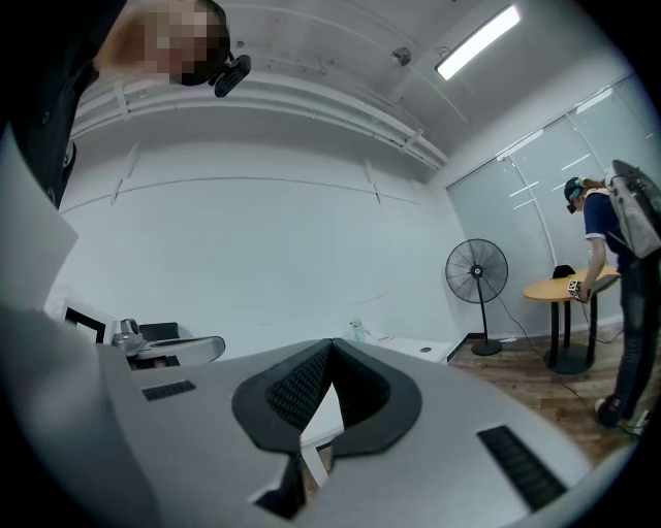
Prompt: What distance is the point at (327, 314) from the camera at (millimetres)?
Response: 1061

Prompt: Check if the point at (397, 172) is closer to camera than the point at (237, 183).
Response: nope

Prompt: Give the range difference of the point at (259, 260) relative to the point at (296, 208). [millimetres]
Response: -210

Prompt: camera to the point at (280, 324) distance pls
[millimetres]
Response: 917

